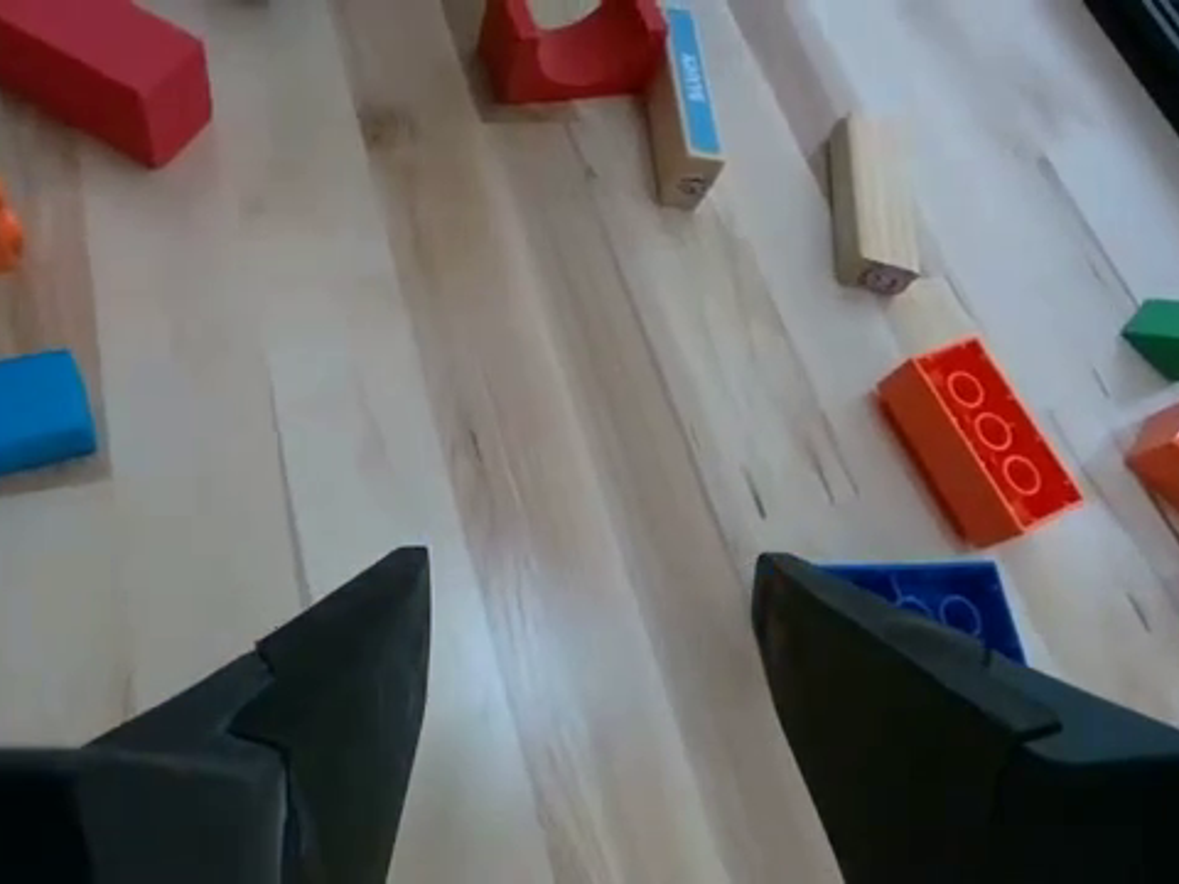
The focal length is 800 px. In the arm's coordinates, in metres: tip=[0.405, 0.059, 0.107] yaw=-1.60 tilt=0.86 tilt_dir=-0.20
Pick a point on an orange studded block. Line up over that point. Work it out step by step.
Orange studded block: at (1000, 482)
Going straight down, the gripper lands at: (484, 710)
Offset right in the picture ~ 0.159 m
Offset up in the picture ~ 0.073 m
Picture right, in the arm's axes = (cos(yaw), sin(yaw)) = (cos(-1.60), sin(-1.60)) = (-0.029, -1.000)
Picture up, in the arm's axes = (-sin(yaw), cos(yaw)) = (1.000, -0.029)
Move = offset right * picture right + offset up * picture up = 0.159 * (-0.029, -1.000) + 0.073 * (1.000, -0.029) = (0.068, -0.161) m
New position = tip + move = (0.405, 0.059) + (0.068, -0.161) = (0.473, -0.102) m
Length of the move = sqrt(0.068**2 + (-0.161)**2) = 0.175 m
Lined up to begin with (within 0.02 m)? 0.175 >= 0.02, so no
